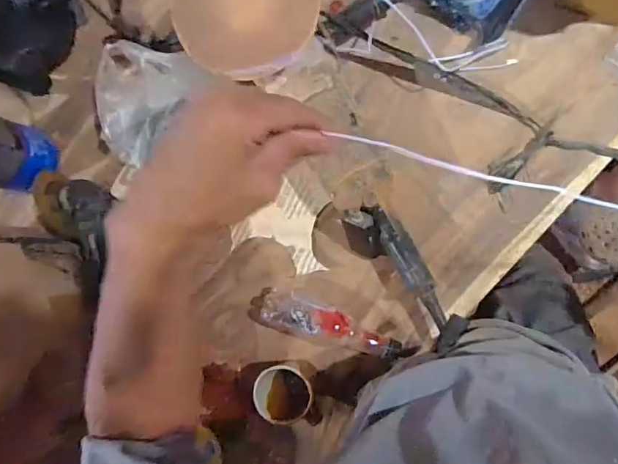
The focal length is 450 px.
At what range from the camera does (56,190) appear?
28.71 inches

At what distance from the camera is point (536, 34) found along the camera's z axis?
1.978 feet

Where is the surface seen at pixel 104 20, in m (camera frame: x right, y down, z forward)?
(-0.310, -0.327, 0.808)

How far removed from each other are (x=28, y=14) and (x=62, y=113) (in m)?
0.14

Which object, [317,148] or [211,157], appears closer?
[211,157]

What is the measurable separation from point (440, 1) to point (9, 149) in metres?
0.64

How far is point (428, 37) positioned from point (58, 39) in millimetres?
564

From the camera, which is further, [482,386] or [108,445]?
[482,386]

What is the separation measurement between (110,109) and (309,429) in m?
0.54

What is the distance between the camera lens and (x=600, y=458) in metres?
0.30

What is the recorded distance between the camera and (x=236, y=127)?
288mm

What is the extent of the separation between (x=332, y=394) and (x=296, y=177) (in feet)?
1.07

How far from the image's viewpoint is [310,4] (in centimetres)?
55.8

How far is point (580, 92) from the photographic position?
1.938ft

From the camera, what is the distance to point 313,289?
0.68m

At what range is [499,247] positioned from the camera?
2.024 feet

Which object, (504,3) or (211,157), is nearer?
(211,157)

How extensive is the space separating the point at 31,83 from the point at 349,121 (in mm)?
516

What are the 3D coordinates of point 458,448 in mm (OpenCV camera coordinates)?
(123, 179, 346)

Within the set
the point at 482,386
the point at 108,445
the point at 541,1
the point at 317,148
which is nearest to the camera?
the point at 317,148

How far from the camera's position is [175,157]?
288mm

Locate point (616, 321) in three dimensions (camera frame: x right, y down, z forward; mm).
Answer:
(890, 256, 1166)

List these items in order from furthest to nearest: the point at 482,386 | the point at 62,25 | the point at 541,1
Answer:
the point at 62,25 > the point at 541,1 > the point at 482,386
